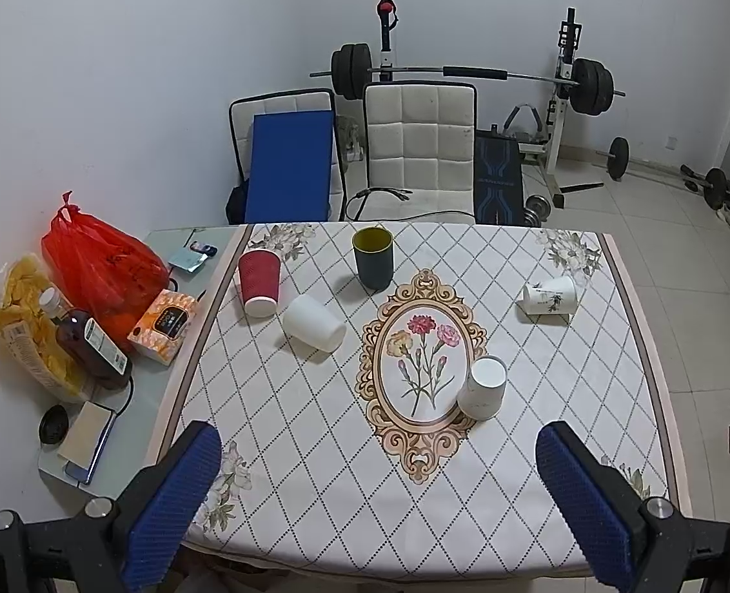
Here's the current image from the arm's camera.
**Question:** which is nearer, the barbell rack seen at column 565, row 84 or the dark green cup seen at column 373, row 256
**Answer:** The dark green cup

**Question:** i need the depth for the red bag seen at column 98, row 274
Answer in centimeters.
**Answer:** Roughly 64 cm

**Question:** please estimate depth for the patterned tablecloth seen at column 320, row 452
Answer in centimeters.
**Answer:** Roughly 55 cm

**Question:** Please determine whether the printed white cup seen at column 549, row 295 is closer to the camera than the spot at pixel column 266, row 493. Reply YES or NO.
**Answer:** NO

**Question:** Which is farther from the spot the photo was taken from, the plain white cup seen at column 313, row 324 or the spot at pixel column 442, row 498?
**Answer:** The plain white cup seen at column 313, row 324

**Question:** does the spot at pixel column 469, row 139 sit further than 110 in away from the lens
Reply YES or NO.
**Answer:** NO

